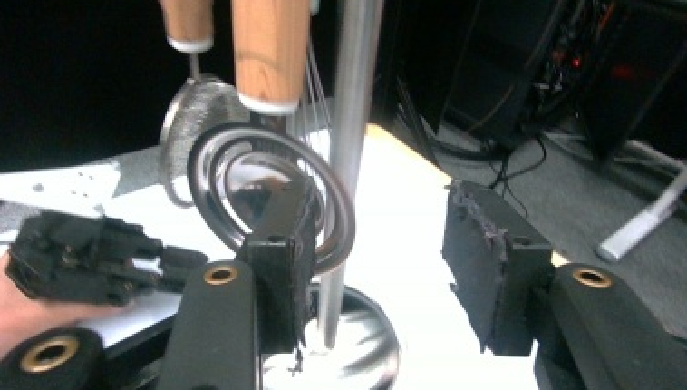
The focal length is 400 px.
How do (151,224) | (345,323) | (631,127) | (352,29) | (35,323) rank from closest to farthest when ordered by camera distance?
(352,29) < (35,323) < (345,323) < (151,224) < (631,127)

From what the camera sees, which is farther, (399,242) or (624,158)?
(624,158)

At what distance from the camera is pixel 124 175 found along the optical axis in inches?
51.13

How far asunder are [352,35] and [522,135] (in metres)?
1.722

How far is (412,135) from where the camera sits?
1711 mm

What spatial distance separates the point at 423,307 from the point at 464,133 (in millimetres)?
1534

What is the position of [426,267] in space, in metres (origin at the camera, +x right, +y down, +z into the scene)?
(0.092, 0.080, 0.435)

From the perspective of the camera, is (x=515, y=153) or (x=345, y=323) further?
(x=515, y=153)

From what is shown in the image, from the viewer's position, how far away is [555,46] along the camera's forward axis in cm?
156.1

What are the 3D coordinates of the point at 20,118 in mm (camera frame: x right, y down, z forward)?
(-900, -212, 1087)

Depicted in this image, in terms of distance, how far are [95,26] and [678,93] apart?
2118 mm

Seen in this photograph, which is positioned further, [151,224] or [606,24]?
[606,24]

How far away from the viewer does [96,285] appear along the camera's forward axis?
0.287 meters

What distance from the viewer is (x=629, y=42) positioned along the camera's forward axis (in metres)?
1.537

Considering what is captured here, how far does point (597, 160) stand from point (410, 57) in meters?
0.846

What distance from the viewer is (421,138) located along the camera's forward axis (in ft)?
5.074

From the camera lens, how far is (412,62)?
1.542 m

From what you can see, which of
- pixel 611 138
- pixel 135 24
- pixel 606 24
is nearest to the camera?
pixel 135 24

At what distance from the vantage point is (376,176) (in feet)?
1.788

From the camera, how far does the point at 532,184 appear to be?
1.595m

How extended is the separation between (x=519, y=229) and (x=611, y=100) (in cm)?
184.8

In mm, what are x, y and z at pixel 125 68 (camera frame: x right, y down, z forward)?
(-654, -382, 1175)

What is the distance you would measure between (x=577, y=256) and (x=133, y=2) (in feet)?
5.168
